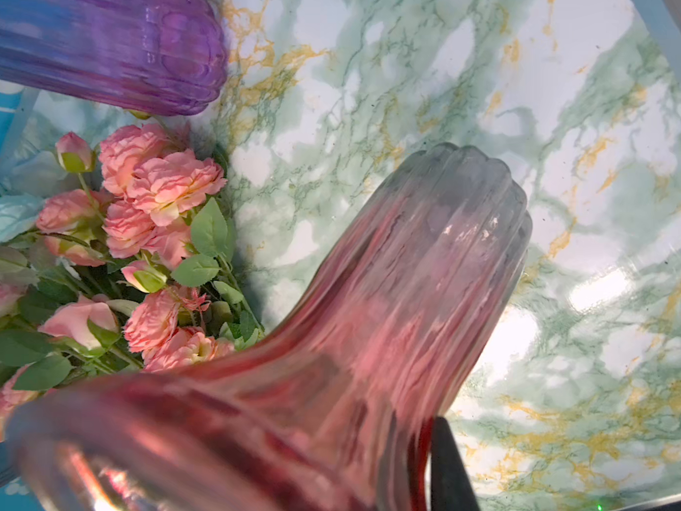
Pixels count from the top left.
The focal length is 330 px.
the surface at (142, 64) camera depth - 26.4 cm
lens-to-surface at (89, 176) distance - 40.3 cm
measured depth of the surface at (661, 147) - 19.7 cm
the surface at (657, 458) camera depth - 25.9 cm
